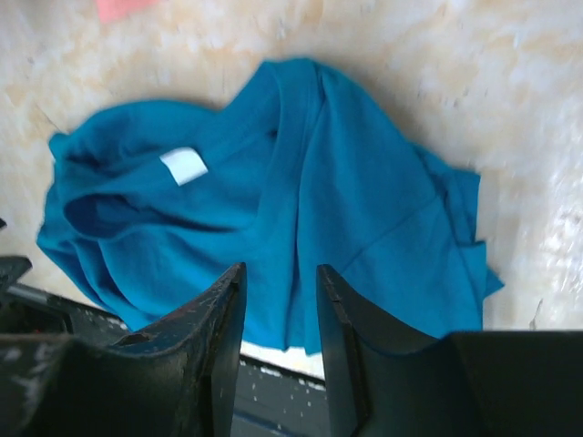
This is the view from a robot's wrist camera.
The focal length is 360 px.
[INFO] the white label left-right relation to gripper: Left.
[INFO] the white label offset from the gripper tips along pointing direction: 11 cm.
